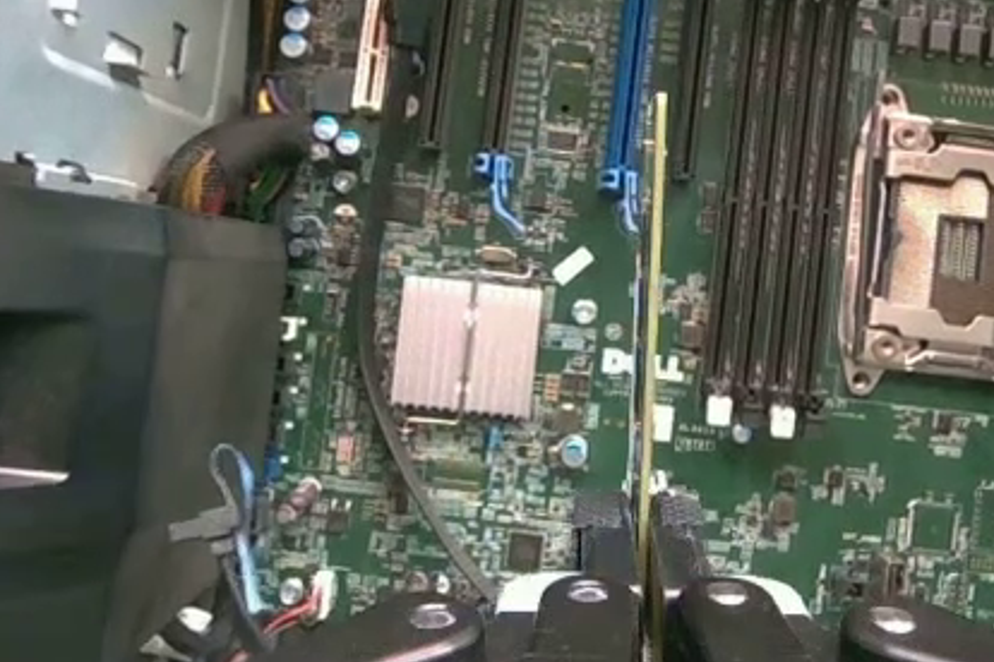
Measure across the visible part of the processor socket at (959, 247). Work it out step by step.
Actual size: about 8.3 cm
Edge pixels: (947, 375), (972, 126)
Size in the image = sqrt((972 - 947)^2 + (375 - 126)^2) = 250 px
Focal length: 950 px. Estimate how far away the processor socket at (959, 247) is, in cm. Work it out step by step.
Distance from the camera = focal length * actual size / size in the image = 950 * 8.3 / 250 = 31.5 cm
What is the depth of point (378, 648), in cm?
9.3
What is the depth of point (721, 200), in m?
0.313
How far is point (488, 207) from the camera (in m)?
0.310
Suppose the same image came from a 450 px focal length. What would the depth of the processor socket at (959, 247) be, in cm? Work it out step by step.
Distance from the camera = focal length * actual size / size in the image = 450 * 8.3 / 250 = 14.9 cm
